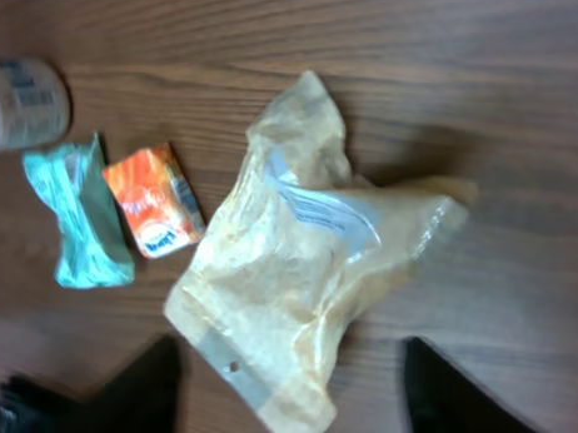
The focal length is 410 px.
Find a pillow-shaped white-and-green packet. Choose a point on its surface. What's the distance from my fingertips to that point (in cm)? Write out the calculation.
Where the fingertips would meet: at (301, 355), depth ≈ 9.5 cm
Pillow-shaped white-and-green packet: at (61, 169), depth ≈ 31.8 cm
Forward = object depth - fingertip depth = 31.8 - 9.5 = 22.3 cm
Right of the fingertips ≈ -18.9 cm
Down from the fingertips ≈ -6.3 cm
Straight-line distance = √(forward² + right² + down²) = √(22.3² + (-18.9)² + (-6.3)²) = 29.9 cm
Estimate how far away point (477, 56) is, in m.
0.205
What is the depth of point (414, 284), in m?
0.256
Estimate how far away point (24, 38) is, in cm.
32.3
